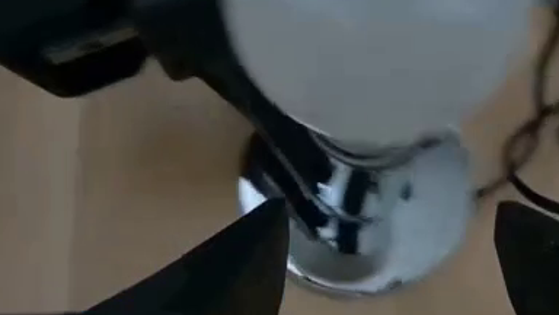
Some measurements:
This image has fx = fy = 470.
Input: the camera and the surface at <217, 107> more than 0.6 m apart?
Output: No.
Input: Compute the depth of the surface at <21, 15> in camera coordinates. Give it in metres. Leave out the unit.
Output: 0.146
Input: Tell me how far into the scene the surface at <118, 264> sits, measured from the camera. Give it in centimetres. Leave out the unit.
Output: 20.2
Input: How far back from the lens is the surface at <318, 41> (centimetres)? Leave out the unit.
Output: 8.1
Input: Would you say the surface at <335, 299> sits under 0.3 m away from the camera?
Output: Yes.
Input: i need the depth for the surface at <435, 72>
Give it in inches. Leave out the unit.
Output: 3.2
